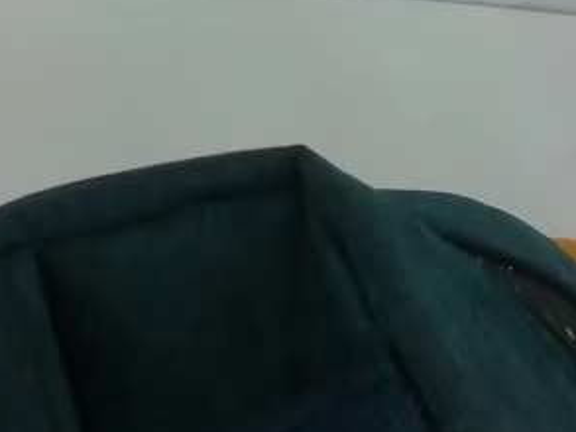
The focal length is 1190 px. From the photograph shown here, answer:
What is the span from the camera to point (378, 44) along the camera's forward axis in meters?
0.666

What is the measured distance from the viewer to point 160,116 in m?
0.520

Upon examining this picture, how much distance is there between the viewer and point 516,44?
772 mm

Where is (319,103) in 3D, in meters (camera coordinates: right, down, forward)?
(0.016, -0.057, 0.604)

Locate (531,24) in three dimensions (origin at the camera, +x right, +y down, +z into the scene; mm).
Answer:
(161, -127, 799)

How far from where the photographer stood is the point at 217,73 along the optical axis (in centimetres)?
56.0

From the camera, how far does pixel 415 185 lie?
623 millimetres

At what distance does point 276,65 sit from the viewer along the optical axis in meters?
0.593

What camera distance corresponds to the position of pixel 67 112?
48.4cm

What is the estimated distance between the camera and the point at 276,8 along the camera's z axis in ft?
2.026

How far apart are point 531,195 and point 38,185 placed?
335 mm

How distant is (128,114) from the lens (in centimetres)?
50.8

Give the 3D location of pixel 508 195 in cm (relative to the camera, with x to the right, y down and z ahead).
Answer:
(12.2, -1.2, 67.7)
